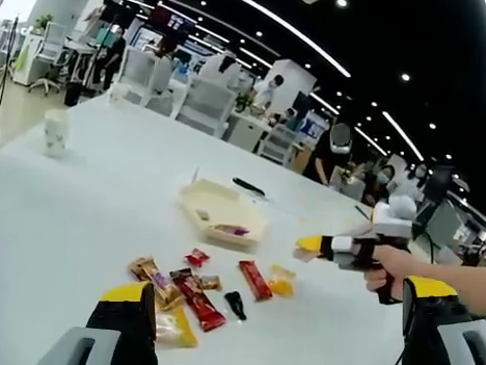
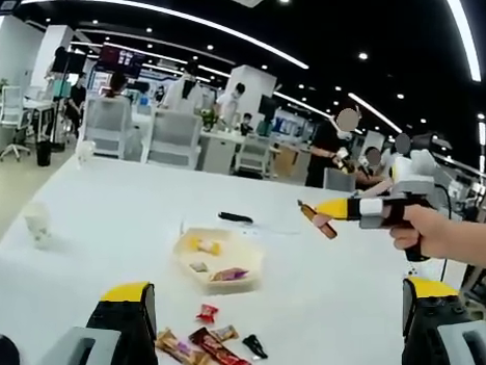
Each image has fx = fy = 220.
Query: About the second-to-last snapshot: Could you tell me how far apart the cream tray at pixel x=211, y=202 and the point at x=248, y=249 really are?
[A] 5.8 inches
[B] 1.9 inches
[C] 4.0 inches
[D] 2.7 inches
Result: A
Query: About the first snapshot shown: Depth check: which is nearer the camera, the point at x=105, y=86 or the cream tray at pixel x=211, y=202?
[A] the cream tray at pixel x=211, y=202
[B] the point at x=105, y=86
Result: A
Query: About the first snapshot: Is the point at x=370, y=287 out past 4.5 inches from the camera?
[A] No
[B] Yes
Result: B
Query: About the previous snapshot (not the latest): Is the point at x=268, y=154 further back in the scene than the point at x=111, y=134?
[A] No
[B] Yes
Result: B
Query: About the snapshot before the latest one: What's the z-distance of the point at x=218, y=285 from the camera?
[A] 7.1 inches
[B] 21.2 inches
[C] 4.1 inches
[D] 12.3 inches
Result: D
